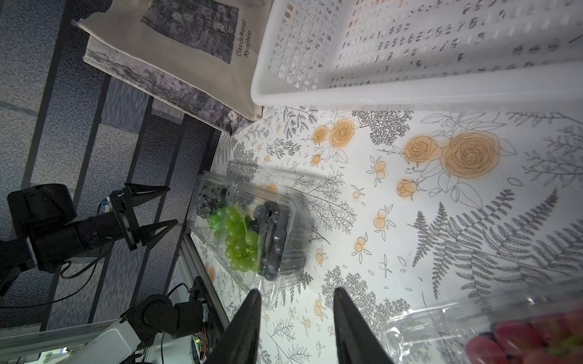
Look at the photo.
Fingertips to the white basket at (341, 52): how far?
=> 13.1 inches, roughly.
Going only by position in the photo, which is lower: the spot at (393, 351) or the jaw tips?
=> The spot at (393, 351) is lower in the photo.
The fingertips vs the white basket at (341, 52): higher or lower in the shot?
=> In the shot, the fingertips appear lower than the white basket at (341, 52).
